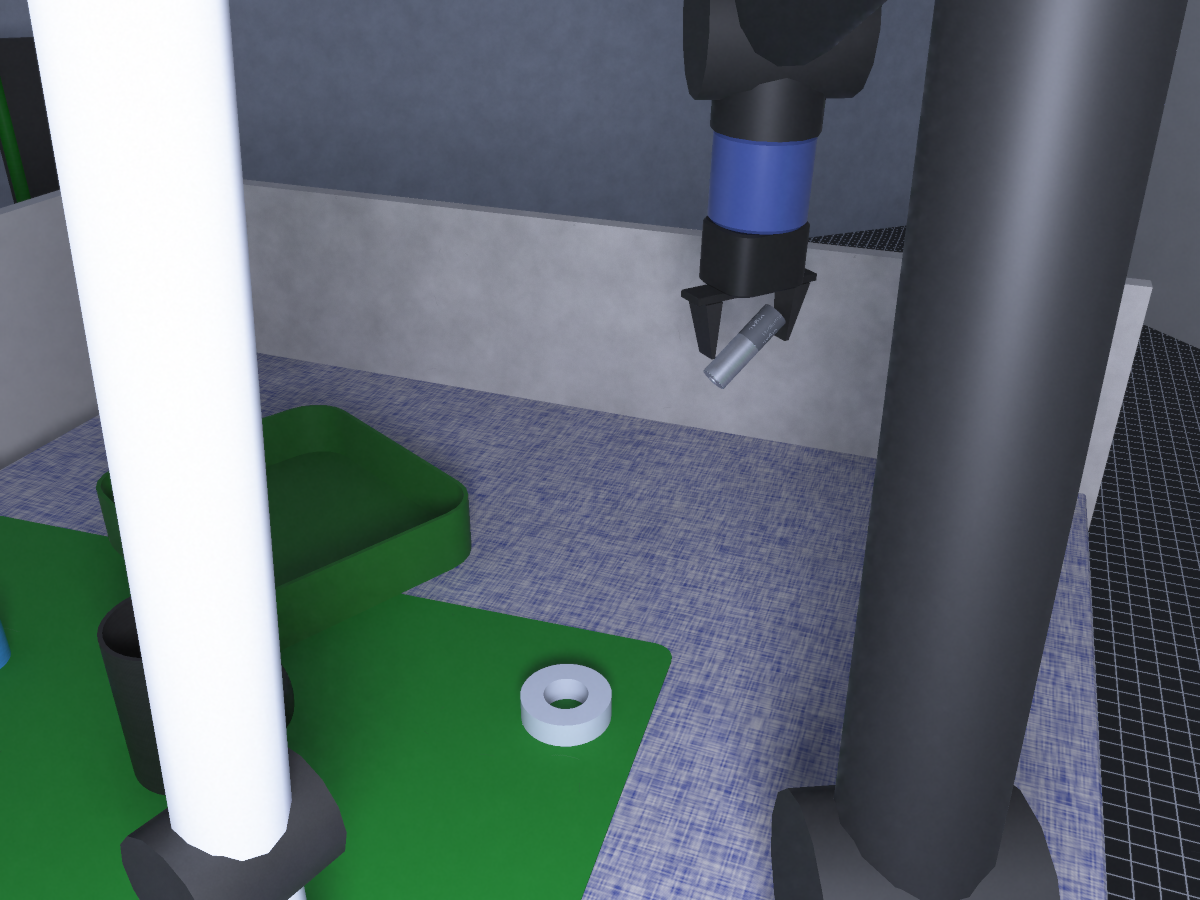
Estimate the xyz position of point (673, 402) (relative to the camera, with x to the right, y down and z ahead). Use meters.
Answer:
(0.081, -0.052, 1.166)

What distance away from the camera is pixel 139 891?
1.499 ft

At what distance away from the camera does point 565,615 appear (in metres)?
0.871

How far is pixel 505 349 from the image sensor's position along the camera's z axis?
1.213 meters

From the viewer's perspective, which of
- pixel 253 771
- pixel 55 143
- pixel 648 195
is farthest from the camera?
pixel 648 195

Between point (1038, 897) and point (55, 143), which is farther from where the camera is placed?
point (1038, 897)

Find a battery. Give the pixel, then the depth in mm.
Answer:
(744,346), 796 mm

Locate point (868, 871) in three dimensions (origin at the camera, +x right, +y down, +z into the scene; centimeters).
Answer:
(11.9, 18.6, 46.9)

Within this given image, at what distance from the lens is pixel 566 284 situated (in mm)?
1148

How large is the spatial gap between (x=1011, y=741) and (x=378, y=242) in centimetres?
95.0

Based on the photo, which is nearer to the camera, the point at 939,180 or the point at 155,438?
the point at 155,438

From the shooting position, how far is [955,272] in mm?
355

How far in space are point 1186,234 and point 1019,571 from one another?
9.741ft

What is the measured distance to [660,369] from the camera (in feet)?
3.784

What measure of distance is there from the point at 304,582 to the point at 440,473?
184 mm

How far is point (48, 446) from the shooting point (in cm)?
112.4

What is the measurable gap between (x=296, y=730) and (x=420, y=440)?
0.443 meters

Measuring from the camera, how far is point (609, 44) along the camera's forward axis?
10.607 ft
